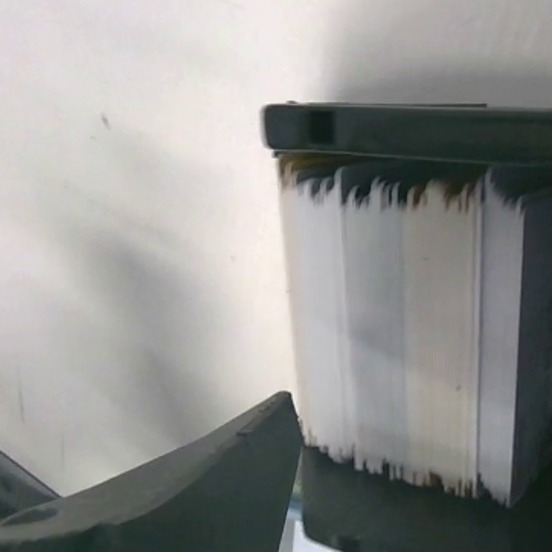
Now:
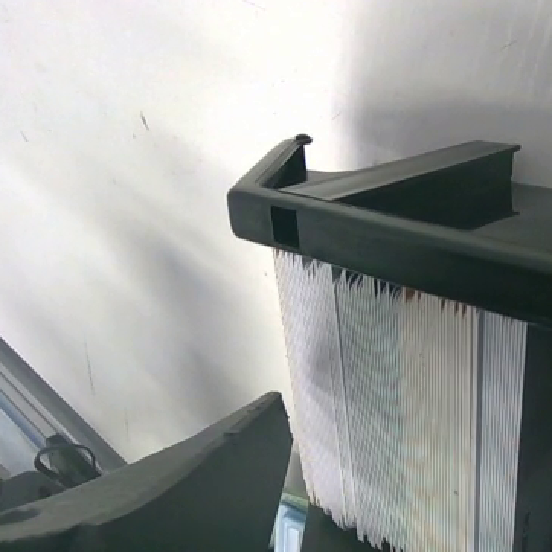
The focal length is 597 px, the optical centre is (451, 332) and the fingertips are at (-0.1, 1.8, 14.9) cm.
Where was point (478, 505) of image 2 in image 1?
[479, 397]
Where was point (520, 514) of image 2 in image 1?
[519, 406]
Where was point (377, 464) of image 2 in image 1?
[379, 384]
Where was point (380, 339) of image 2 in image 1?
[385, 258]
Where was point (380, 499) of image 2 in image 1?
[380, 419]
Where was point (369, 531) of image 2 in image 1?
[368, 456]
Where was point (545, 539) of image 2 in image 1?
[534, 447]
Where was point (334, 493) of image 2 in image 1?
[333, 426]
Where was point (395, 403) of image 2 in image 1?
[399, 316]
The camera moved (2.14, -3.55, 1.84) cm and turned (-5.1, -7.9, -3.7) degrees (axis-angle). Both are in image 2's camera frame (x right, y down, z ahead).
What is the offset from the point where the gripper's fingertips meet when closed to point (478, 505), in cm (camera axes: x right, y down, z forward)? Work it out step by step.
Same point in image 1: (479, 397)
Lens distortion: small
Corrected for the turn = (479, 397) rotated by (5.1, 7.9, 3.7) degrees = (560, 349)
Shift in y = 349 - 505 = -156 px
Pixels from centre = 349 - 332 = 17 px
Depth = (focal length * move down - pixels from centre * move ahead) / shift = (597 * (-3.55) - 17 * 1.84) / (-156) = (-2119.35 - 31.28) / (-156) = -2150.63 / (-156) = 13.8 cm
Right of the camera = (x - centre x) * depth / focal length = (478 - 451) * 13.8 / 597 = 0.6 cm
Down from the camera = (y - centre y) * depth / focal length = (505 - 332) * 13.8 / 597 = 4.0 cm
Offset = (right, down, depth) - fingertips = (0.6, 4.0, 13.8) - (-0.1, 1.8, 14.9) = (0.7, 2.2, -1.1) cm
Between the fingers? yes
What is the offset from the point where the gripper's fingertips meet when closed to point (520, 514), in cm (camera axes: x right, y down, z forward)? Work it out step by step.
Same point in image 1: (519, 406)
Lens distortion: small
Corrected for the turn = (519, 406) rotated by (5.1, 7.9, 3.7) degrees = (600, 361)
Shift in y = 361 - 514 = -153 px
Pixels from centre = 361 - 332 = 29 px
Depth = (focal length * move down - pixels from centre * move ahead) / shift = (597 * (-3.55) - 29 * 1.84) / (-153) = (-2119.35 - 53.36) / (-153) = -2172.71 / (-153) = 14.2 cm
Right of the camera = (x - centre x) * depth / focal length = (520 - 451) * 14.2 / 597 = 1.6 cm
Down from the camera = (y - centre y) * depth / focal length = (514 - 332) * 14.2 / 597 = 4.3 cm
Offset = (right, down, depth) - fingertips = (1.6, 4.3, 14.2) - (-0.1, 1.8, 14.9) = (1.7, 2.5, -0.7) cm
Between the fingers? maybe
